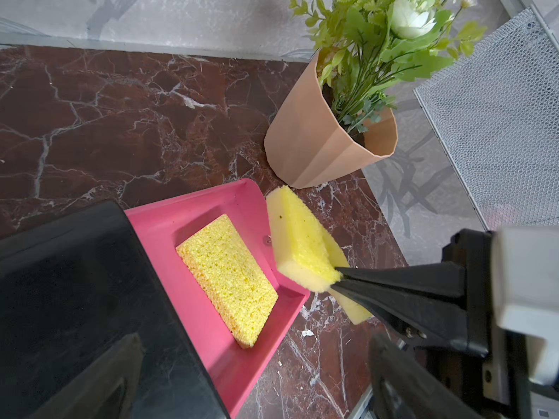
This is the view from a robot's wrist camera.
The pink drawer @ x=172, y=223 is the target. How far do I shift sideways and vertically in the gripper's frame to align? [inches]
left by 3.2in and down by 1.3in
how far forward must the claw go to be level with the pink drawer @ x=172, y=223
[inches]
5.9in
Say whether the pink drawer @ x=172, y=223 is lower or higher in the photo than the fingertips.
higher
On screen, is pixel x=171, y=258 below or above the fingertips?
above
